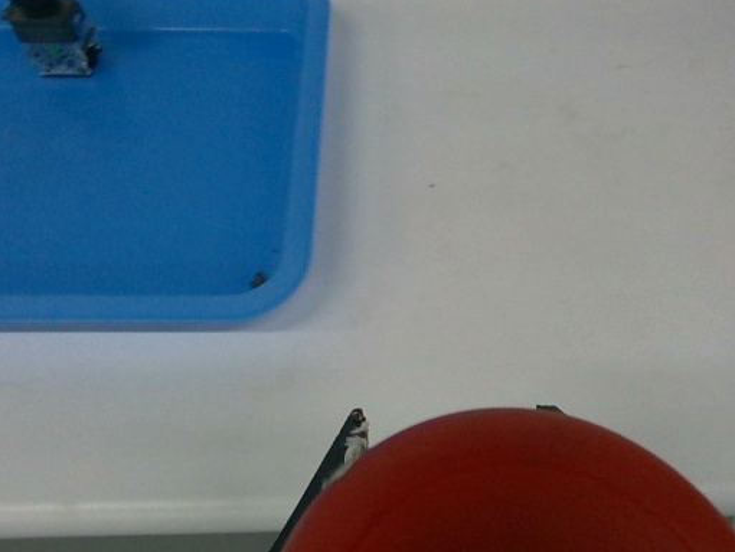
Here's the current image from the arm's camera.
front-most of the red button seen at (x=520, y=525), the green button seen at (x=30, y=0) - The red button.
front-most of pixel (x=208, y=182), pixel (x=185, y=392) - Pixel (x=185, y=392).
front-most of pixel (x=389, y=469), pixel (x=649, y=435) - Pixel (x=389, y=469).
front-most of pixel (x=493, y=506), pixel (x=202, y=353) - Pixel (x=493, y=506).
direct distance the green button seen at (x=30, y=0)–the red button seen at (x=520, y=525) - 38.4 cm.
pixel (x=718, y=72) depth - 39.1 cm.
